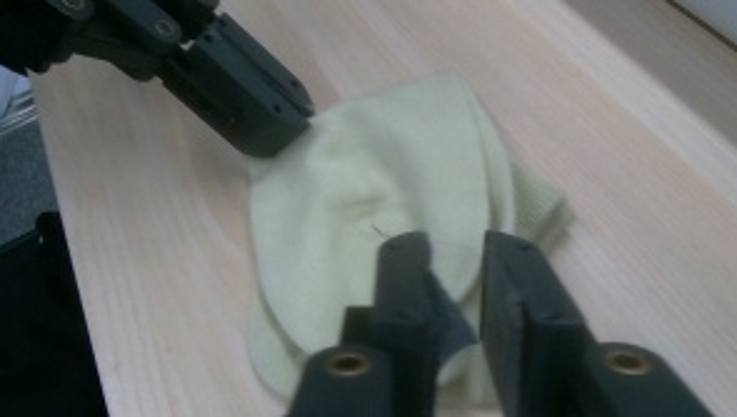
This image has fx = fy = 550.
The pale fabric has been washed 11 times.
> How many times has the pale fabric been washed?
11 times.
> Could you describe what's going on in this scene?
A pale, folded piece of fabric lies on a light wood-grain surface. A black mechanical arm reaches in from the upper left and touches its edge, while two dark gripper fingers are visible at the bottom of the view.
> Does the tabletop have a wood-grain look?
Yes, it does.
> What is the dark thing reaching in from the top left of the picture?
It looks like a black robotic arm with a gripper at its end.
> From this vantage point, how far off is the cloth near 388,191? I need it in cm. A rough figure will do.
approximately 16 centimeters
